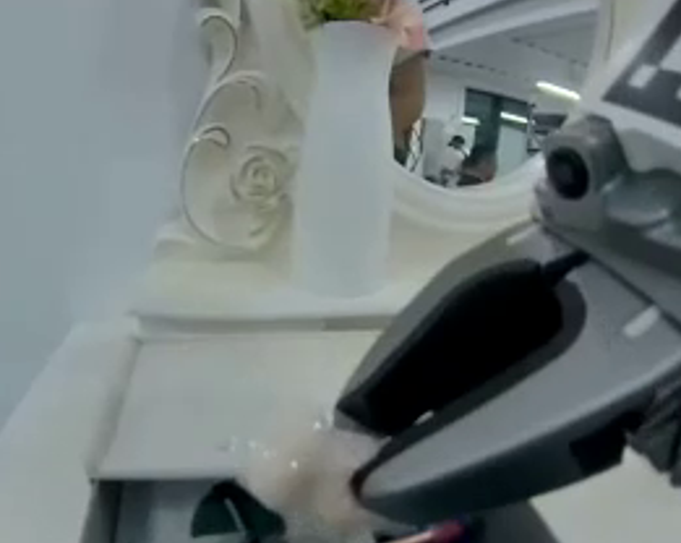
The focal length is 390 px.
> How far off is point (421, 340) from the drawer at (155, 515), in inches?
7.5 in.
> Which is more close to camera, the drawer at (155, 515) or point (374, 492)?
Point (374, 492).
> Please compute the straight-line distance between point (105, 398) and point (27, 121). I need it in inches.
14.3 in.
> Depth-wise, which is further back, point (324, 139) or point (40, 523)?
Point (324, 139).
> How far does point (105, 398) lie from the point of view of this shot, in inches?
8.0 in.
